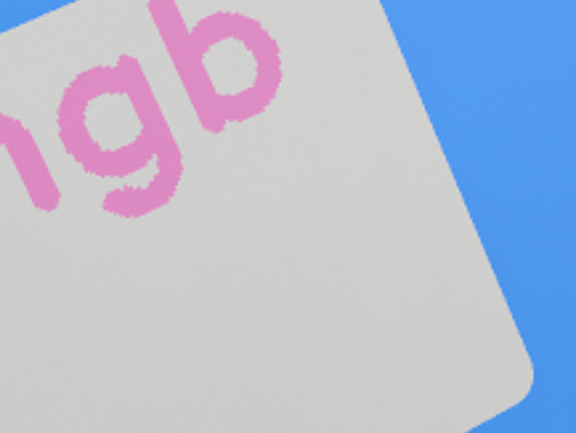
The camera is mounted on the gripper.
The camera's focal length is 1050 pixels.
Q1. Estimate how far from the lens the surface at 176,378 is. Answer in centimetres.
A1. approx. 9.9 centimetres

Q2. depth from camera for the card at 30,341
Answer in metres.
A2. approx. 0.095 metres

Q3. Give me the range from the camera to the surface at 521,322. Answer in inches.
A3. approx. 4.2 inches

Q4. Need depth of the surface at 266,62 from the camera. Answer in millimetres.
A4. approx. 98 millimetres

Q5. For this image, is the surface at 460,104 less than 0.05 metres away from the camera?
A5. no

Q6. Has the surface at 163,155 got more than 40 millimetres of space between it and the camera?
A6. yes

